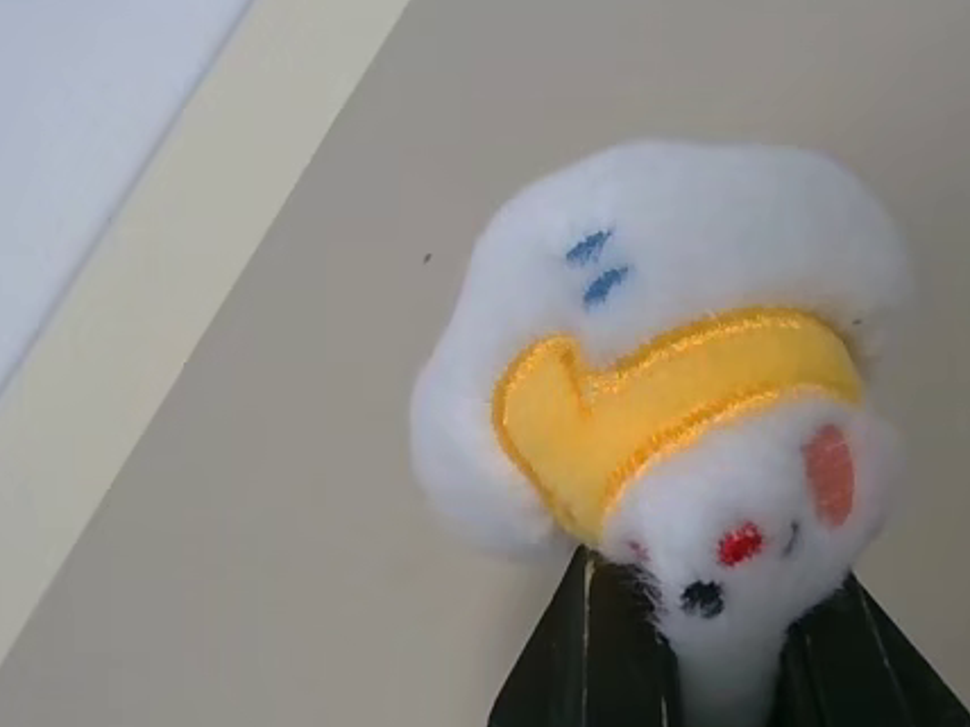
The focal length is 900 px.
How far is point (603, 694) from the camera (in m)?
0.06
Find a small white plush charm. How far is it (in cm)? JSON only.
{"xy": [644, 386], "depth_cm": 7.1}
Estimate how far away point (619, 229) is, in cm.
7.2
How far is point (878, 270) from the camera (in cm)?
8.0
